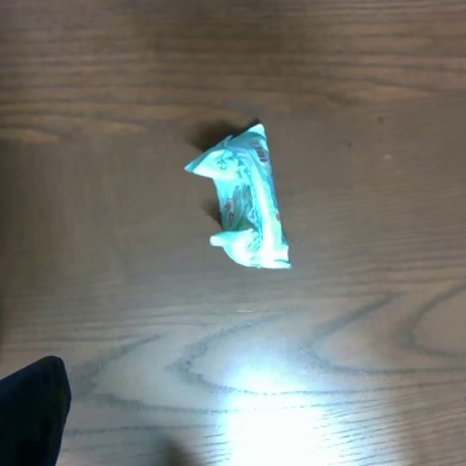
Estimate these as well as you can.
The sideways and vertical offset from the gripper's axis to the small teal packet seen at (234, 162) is 3 cm left and 3 cm down.
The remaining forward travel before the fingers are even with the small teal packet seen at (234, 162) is 28 cm.
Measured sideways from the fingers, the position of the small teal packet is 3 cm left.
